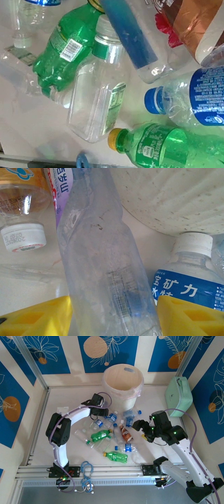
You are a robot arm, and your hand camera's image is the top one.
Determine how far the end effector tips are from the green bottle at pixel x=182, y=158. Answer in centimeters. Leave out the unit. 21
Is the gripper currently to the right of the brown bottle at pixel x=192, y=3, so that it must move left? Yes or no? no
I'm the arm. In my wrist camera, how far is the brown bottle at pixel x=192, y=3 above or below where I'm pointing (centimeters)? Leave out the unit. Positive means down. -2
